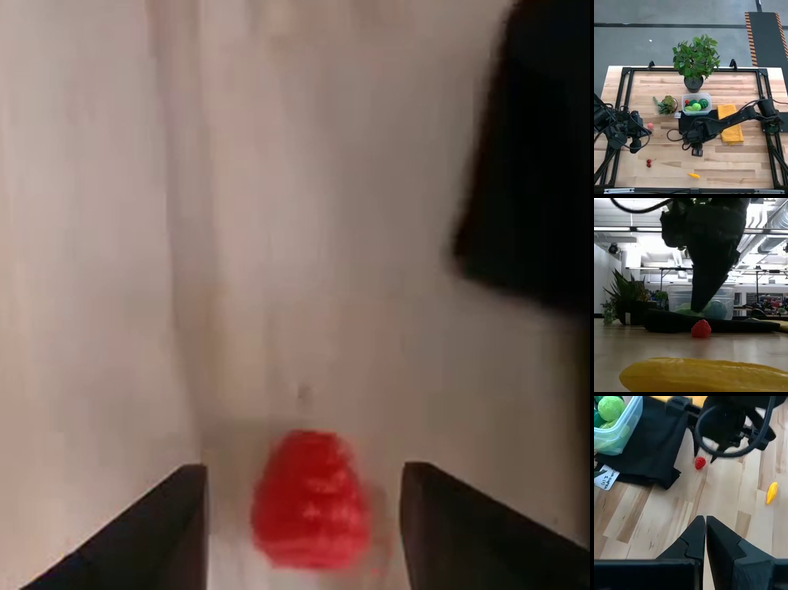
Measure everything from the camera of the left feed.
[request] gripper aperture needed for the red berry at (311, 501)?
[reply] about 2.3 centimeters
